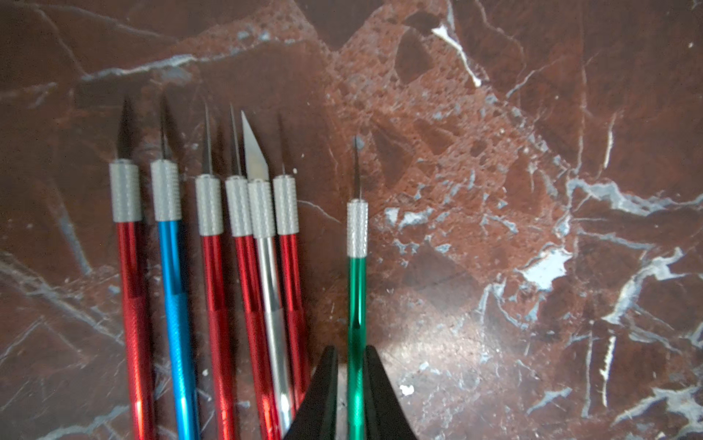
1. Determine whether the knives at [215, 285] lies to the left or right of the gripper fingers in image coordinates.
left
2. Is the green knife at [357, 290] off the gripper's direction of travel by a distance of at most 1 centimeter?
No
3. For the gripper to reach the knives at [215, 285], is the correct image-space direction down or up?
up
